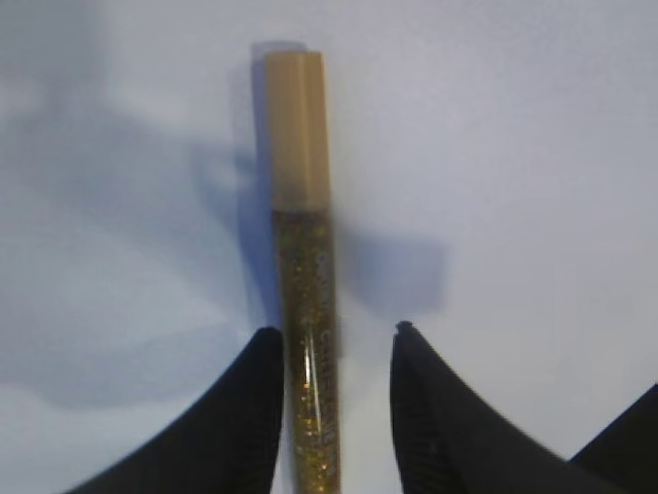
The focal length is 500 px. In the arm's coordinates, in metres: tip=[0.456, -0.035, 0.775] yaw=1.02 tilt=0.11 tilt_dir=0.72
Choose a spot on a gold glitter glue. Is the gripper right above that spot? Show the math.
Gold glitter glue: pixel (305, 309)
Spot straight below the gripper: (336, 350)
Error right in the image ≈ -0.008 m
Error up in the image ≈ 0.013 m
Image right, in the arm's axes = (cos(yaw), sin(yaw)) = (cos(1.02), sin(1.02)) = (0.523, 0.852)
Image up, in the arm's axes = (-sin(yaw), cos(yaw)) = (-0.852, 0.523)
Move = error right × image right + error up × image up = -0.008 × (0.523, 0.852) + 0.013 × (-0.852, 0.523) = (-0.015, 0.000) m
Goal = tip + move = (0.456, -0.035) + (-0.015, 0.000) = (0.441, -0.035) m
Length of the move = √((-0.015)² + 0.000²) = 0.015 m
Lined up (within 0.02 m)? 0.015 < 0.02, so yes
